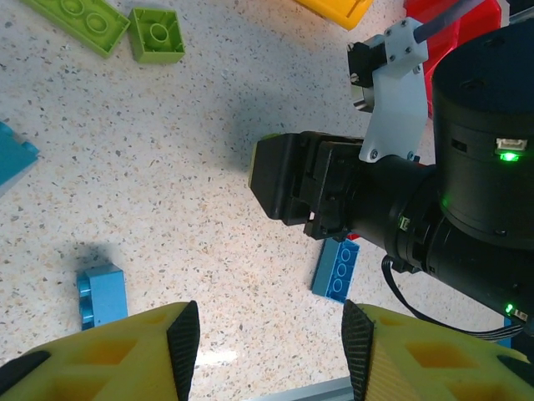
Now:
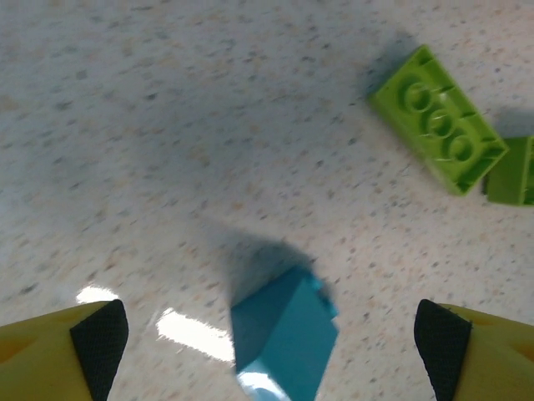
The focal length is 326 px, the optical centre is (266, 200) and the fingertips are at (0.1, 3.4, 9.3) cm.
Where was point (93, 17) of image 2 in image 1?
out of view
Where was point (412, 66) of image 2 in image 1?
out of view
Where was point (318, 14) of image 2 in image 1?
out of view
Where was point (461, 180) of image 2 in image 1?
[107, 46]
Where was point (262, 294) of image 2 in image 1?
out of view
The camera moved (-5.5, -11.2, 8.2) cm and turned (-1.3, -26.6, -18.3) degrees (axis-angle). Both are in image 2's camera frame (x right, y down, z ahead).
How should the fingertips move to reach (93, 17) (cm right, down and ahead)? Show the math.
Match in image 1: out of view, so can't triangulate
Depth by eye ≈ 13.1 cm
Right of the camera ≈ -7.1 cm
Down from the camera ≈ -7.4 cm
From the fingertips = (right, down, depth) − fingertips = (-7.1, -7.4, 13.1) − (0.1, 3.4, 9.3) = (-7.2, -10.8, 3.8) cm
Between the fingers? no
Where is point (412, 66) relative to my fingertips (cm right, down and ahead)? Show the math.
Match in image 1: out of view, so can't triangulate
Depth by eye ≈ 14.2 cm
Right of the camera = (x − centre x) × depth / focal length = (412 − 266) × 14.2 / 326 = 6.4 cm
Down from the camera = (y − centre y) × depth / focal length = (66 − 200) × 14.2 / 326 = -5.8 cm
From the fingertips = (right, down, depth) − fingertips = (6.4, -5.8, 14.2) − (0.1, 3.4, 9.3) = (6.3, -9.2, 4.9) cm
Between the fingers? no
